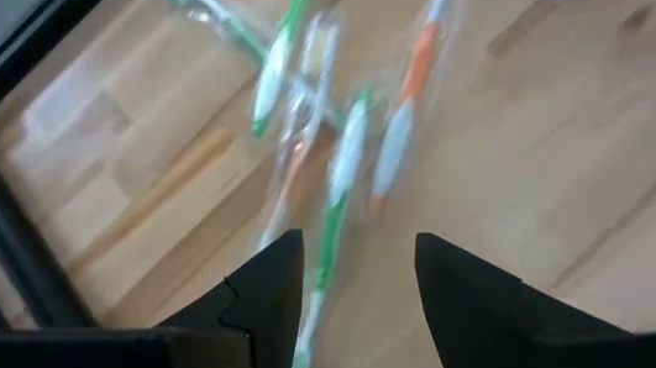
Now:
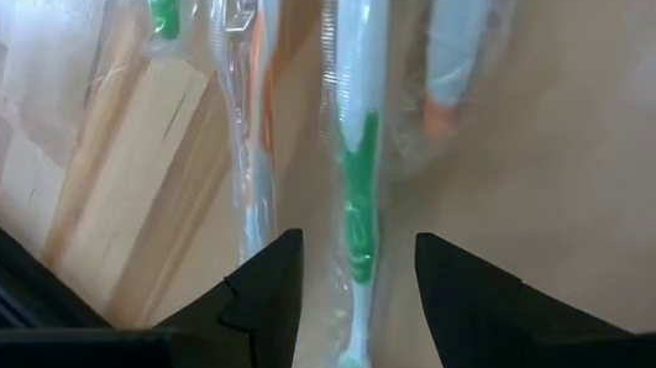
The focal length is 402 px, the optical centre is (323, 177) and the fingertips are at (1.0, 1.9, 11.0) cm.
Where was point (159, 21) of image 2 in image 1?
[256, 127]
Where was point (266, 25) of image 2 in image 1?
[306, 143]
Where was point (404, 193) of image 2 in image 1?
[354, 236]
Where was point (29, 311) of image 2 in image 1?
[47, 301]
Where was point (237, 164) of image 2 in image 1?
[268, 205]
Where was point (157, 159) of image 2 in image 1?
[207, 203]
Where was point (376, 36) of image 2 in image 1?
[356, 155]
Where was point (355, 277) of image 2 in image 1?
[316, 283]
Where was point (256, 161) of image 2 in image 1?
[278, 207]
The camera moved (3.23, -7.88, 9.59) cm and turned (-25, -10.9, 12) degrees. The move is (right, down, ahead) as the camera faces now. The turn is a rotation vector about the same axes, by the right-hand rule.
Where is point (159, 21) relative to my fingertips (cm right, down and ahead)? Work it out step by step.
Same point in image 1: (256, 127)
Lens distortion: small
Without the rotation = (256, 127) rotated by (25, 10.9, -12) degrees = (299, -61)
Shift in x = 299 - 159 = 140 px
Pixels from centre = 299 - 323 = -24 px
Depth = (focal length × move right - pixels from centre × move ahead) / shift = (402 × 3.23 - (-24) × 9.59) / 140 = (1298.46 - (-230.16)) / 140 = 1528.62 / 140 = 10.9 cm
Right of the camera = (x - centre x) × depth / focal length = (159 - 323) × 10.9 / 402 = -4.4 cm
Down from the camera = (y - centre y) × depth / focal length = (21 - 177) × 10.9 / 402 = -4.2 cm
Offset = (right, down, depth) - fingertips = (-4.4, -4.2, 10.9) - (1.0, 1.9, 11.0) = (-5.4, -6.1, -0.1) cm
Between the fingers? no
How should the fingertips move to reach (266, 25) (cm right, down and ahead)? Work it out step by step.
Same point in image 1: (306, 143)
Lens distortion: small
Without the rotation = (306, 143) rotated by (25, 10.9, -12) degrees = (358, -57)
Shift in x = 358 - 266 = 92 px
Pixels from centre = 358 - 323 = 35 px
Depth = (focal length × move right - pixels from centre × move ahead) / shift = (402 × 3.23 - 35 × 9.59) / 92 = (1298.46 - 335.65) / 92 = 962.81 / 92 = 10.5 cm
Right of the camera = (x - centre x) × depth / focal length = (266 - 323) × 10.5 / 402 = -1.5 cm
Down from the camera = (y - centre y) × depth / focal length = (25 - 177) × 10.5 / 402 = -4.0 cm
Offset = (right, down, depth) - fingertips = (-1.5, -4.0, 10.5) - (1.0, 1.9, 11.0) = (-2.5, -5.9, -0.5) cm
Between the fingers? no
